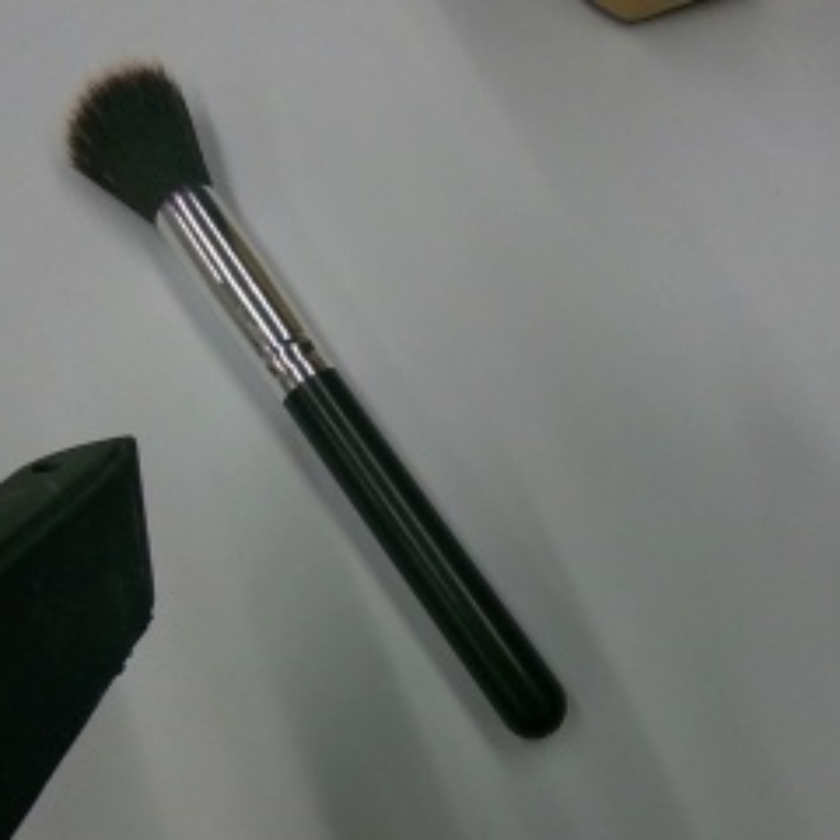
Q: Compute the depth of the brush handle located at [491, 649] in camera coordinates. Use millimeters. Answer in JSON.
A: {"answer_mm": 127}
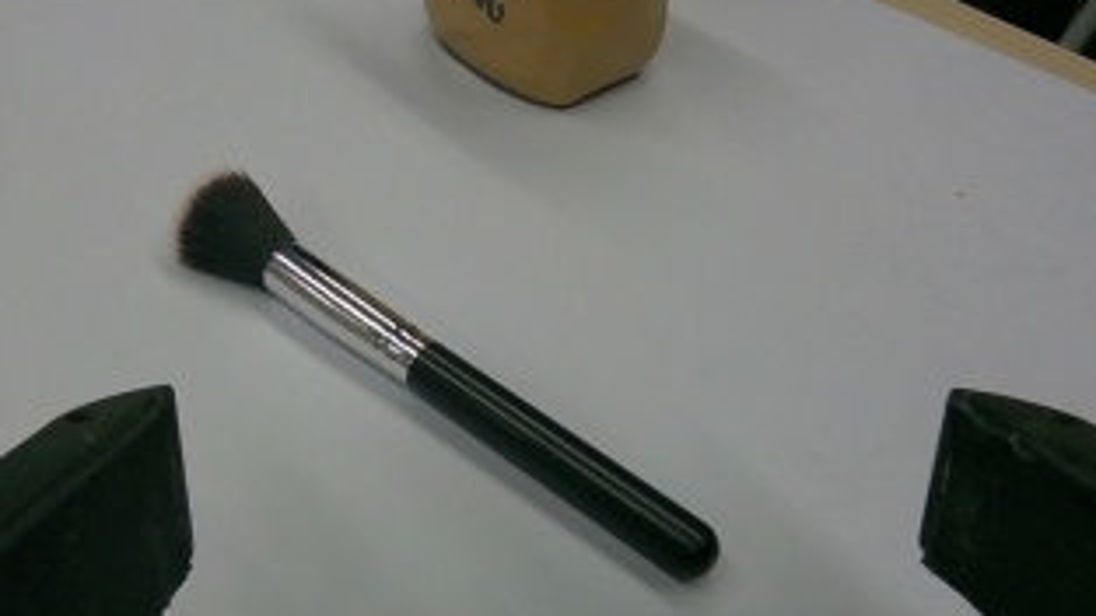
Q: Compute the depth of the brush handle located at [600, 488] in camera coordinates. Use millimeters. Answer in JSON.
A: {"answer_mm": 151}
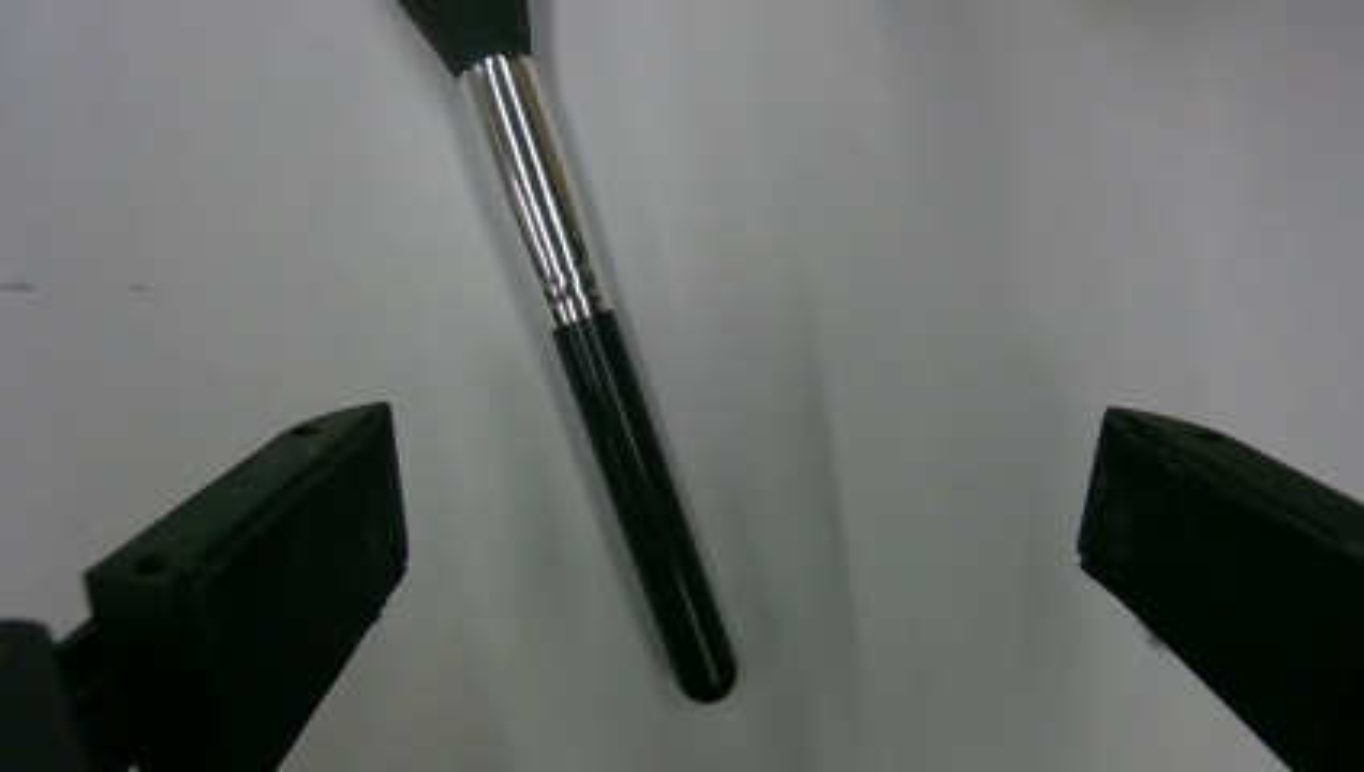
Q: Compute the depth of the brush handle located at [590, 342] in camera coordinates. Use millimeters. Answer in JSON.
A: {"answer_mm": 117}
